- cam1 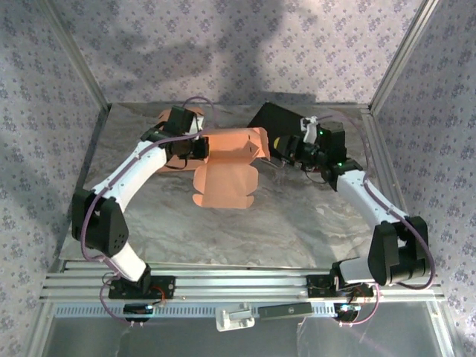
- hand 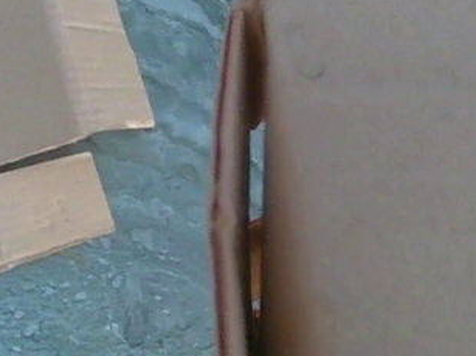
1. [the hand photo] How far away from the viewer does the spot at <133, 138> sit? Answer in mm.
264 mm.
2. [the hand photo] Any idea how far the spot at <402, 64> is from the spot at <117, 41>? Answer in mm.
218 mm.
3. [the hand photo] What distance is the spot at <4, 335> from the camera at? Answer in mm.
240 mm.
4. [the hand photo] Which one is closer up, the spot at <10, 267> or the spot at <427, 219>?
The spot at <427, 219>.
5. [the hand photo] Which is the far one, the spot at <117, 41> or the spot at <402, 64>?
The spot at <117, 41>.
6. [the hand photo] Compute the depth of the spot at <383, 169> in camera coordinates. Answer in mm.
53 mm.
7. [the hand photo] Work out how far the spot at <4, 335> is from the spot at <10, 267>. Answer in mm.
30 mm.
